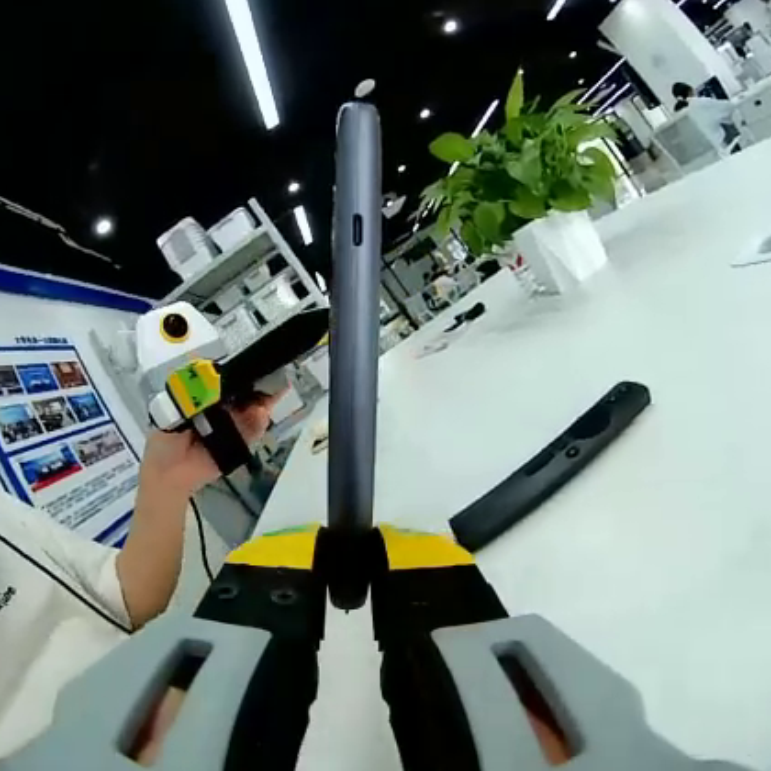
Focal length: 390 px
Question: If the slim grey laser pointer and the potted plant exchange spots in this image, where does the slim grey laser pointer sit relative to the potted plant, left or right?
Answer: right

Question: With y measured downward from the top of the image, whose center has the lower y number, the potted plant or the black remote?
Answer: the potted plant

Question: If a loop walks image rows from top to bottom, which of the black remote or the slim grey laser pointer does it hit last?
Answer: the black remote

Question: If the camera were pointing due north, would the slim grey laser pointer be east or west of the black remote?
Answer: west

Question: Hooking the black remote and towing it leftward across the picture would take it which way, toward the centre or away from the centre?
Answer: toward the centre

Question: Is it true that the potted plant is closer to the camera than the black remote?
Answer: no

